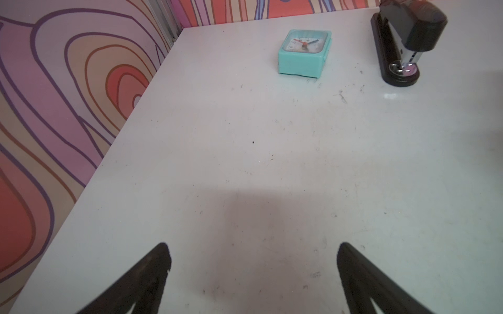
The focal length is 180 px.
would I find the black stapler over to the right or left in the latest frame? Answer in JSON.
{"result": "right"}
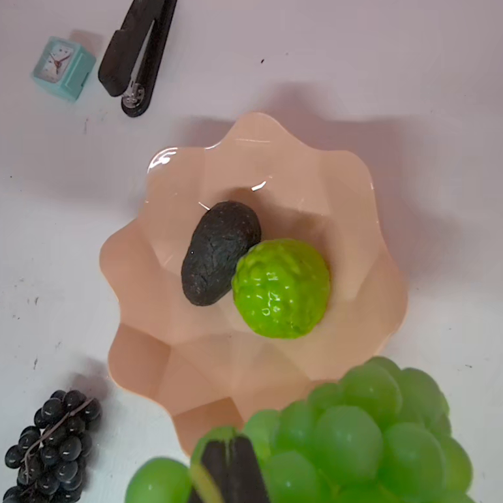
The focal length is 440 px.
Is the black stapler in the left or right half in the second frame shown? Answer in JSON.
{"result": "left"}
